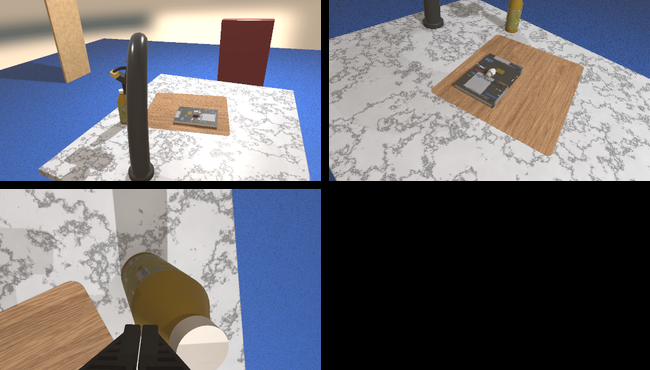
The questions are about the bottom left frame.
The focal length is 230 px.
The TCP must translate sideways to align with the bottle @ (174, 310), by 2cm to the right.
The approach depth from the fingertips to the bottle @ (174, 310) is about 2cm.
